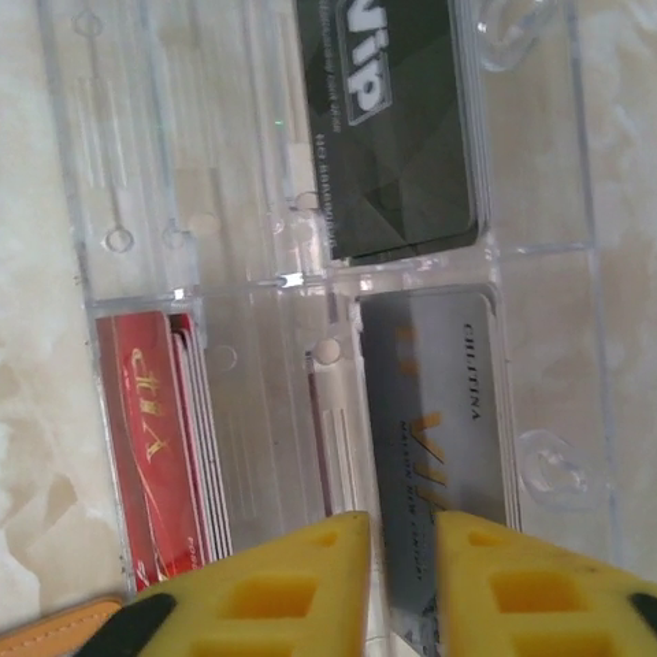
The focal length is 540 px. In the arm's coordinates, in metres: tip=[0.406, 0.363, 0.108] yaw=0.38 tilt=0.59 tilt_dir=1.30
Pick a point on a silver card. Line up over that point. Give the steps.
Silver card: pixel (435, 440)
Spot straight below the gripper: (296, 441)
Error right in the image: about 0.011 m
Error up in the image: about 0.014 m
Image right, in the arm's axes = (cos(yaw), sin(yaw)) = (cos(0.38), sin(0.38)) = (0.929, 0.371)
Image up, in the arm's axes = (-sin(yaw), cos(yaw)) = (-0.371, 0.929)
Move = error right * image right + error up * image up = 0.011 * (0.929, 0.371) + 0.014 * (-0.371, 0.929) = (0.005, 0.017) m
Target = tip + move = (0.406, 0.363) + (0.005, 0.017) = (0.411, 0.380) m
Distance to move = sqrt(0.005^2 + 0.017^2) = 0.018 m
Lined up already (within 0.02 m)? 0.018 < 0.02, so yes
